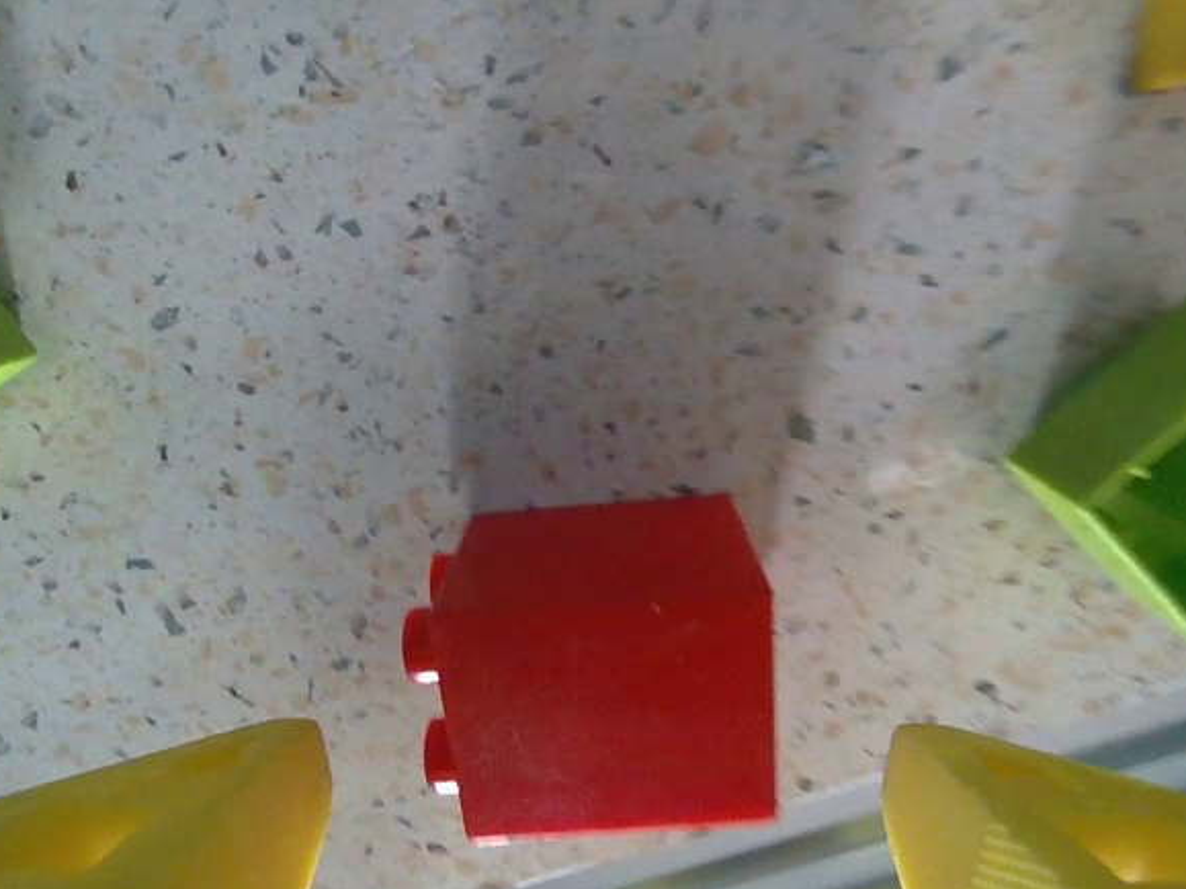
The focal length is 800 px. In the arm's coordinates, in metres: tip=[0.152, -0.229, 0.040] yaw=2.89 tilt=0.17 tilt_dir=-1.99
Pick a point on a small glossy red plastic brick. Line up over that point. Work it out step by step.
Small glossy red plastic brick: at (605, 666)
Going straight down, the gripper lands at: (604, 762)
Gap right in the image ~ 0.000 m
Gap up in the image ~ 0.012 m
Image right, in the arm's axes = (cos(yaw), sin(yaw)) = (cos(2.89), sin(2.89)) = (-0.969, 0.249)
Image up, in the arm's axes = (-sin(yaw), cos(yaw)) = (-0.249, -0.969)
Move = gap right * image right + gap up * image up = 0.000 * (-0.969, 0.249) + 0.012 * (-0.249, -0.969) = (-0.003, -0.012) m
New position = tip + move = (0.152, -0.229) + (-0.003, -0.012) = (0.149, -0.241) m
Length of the move = sqrt((-0.003)**2 + (-0.012)**2) = 0.012 m
Lined up already (within 0.02 m)? 0.012 < 0.02, so yes
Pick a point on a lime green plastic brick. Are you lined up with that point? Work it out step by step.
Lime green plastic brick: at (1148, 463)
Going straight down, the gripper lands at: (604, 762)
Gap right in the image ~ 0.061 m
Gap up in the image ~ 0.034 m
Image right, in the arm's axes = (cos(yaw), sin(yaw)) = (cos(2.89), sin(2.89)) = (-0.969, 0.249)
Image up, in the arm's axes = (-sin(yaw), cos(yaw)) = (-0.249, -0.969)
Move = gap right * image right + gap up * image up = 0.061 * (-0.969, 0.249) + 0.034 * (-0.249, -0.969) = (-0.068, -0.018) m
New position = tip + move = (0.152, -0.229) + (-0.068, -0.018) = (0.084, -0.247) m
Length of the move = sqrt((-0.068)**2 + (-0.018)**2) = 0.070 m
Lined up (within 0.02 m)? 0.070 >= 0.02, so no
